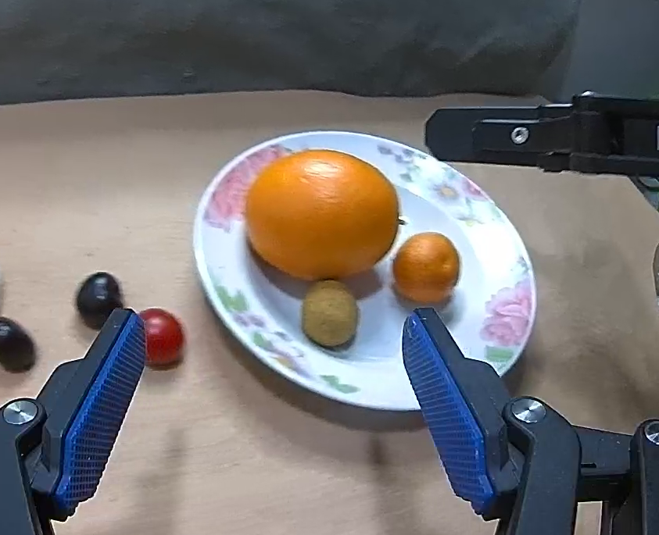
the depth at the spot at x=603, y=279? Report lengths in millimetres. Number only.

311

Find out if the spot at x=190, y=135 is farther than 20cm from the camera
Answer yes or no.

yes

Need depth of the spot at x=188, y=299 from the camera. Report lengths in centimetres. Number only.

22.5

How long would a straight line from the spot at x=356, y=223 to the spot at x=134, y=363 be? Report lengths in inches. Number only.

5.0

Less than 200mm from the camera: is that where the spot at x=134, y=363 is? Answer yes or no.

yes

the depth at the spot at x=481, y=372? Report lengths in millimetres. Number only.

95

